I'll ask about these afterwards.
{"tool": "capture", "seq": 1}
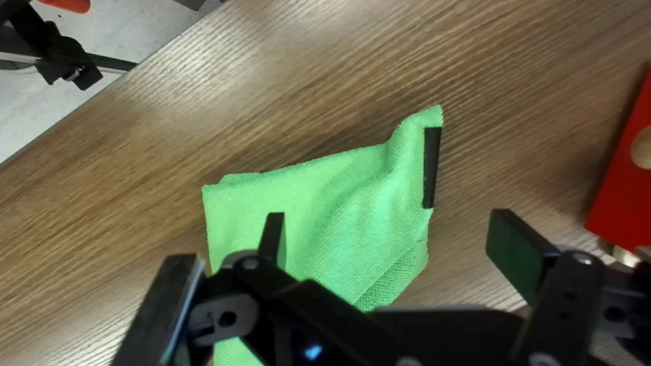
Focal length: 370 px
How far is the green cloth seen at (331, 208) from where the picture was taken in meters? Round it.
roughly 0.25 metres

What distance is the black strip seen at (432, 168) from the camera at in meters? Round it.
roughly 0.24 metres

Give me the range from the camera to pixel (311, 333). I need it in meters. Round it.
roughly 0.08 metres

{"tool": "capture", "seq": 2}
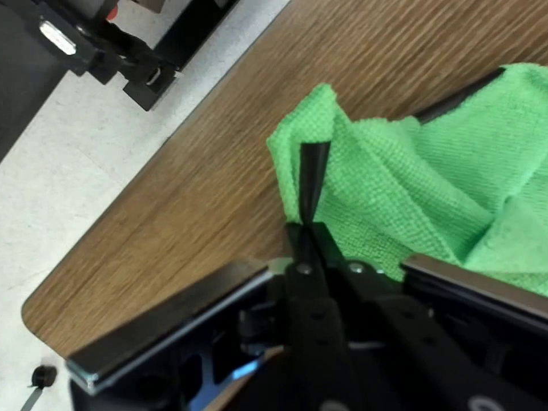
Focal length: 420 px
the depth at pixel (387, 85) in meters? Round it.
roughly 0.24 metres

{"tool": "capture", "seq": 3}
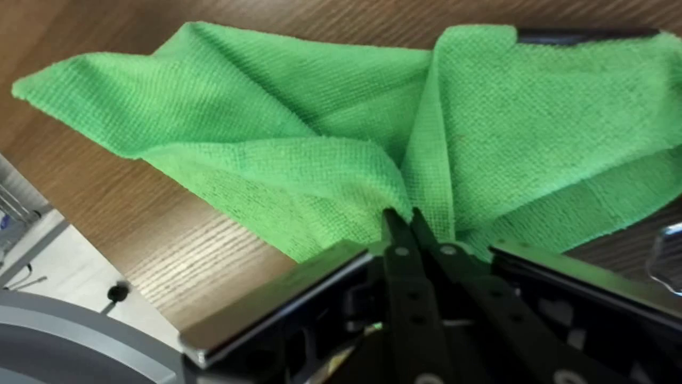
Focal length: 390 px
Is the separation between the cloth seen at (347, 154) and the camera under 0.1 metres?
no

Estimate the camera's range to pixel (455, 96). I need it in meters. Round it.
roughly 0.16 metres

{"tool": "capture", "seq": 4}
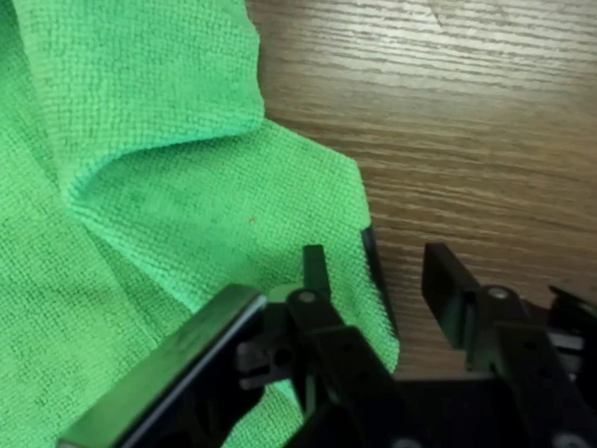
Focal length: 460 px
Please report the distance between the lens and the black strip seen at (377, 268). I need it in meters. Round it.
roughly 0.18 metres

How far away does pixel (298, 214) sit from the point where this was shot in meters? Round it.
roughly 0.18 metres

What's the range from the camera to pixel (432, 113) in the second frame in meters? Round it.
roughly 0.23 metres

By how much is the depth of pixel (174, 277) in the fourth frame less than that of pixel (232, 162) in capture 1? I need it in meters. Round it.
0.09 metres

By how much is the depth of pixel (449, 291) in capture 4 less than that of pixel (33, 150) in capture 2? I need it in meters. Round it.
0.79 metres

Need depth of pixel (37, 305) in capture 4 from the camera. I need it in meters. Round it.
roughly 0.18 metres

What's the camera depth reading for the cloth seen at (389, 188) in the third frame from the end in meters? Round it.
roughly 0.18 metres

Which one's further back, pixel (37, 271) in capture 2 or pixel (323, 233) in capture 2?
pixel (37, 271) in capture 2

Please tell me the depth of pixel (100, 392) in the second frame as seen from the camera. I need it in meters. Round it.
roughly 0.08 metres

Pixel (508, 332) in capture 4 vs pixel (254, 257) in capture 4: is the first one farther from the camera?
no

